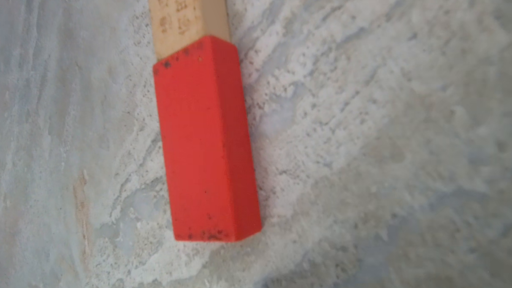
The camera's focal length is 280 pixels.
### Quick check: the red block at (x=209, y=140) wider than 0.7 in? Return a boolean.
true

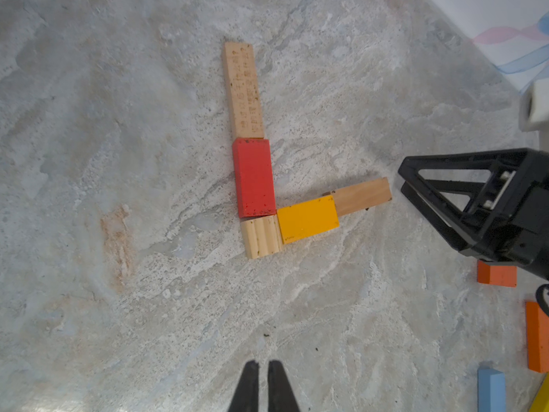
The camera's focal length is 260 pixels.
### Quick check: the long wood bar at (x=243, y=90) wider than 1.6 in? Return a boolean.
false

